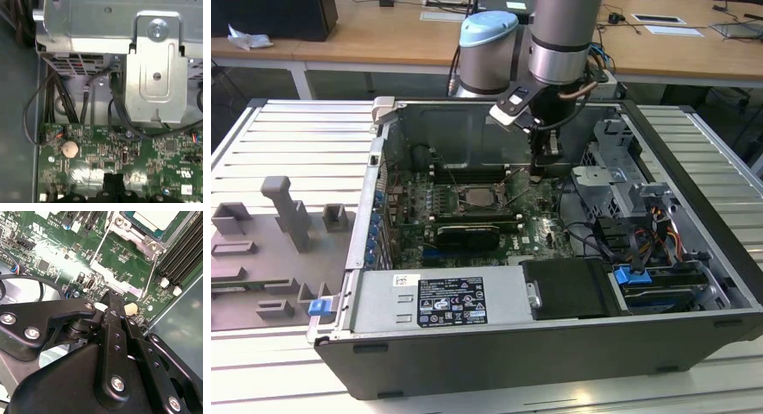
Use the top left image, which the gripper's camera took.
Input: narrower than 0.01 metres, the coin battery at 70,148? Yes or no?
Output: no
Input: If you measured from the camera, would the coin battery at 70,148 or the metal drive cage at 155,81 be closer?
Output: the metal drive cage
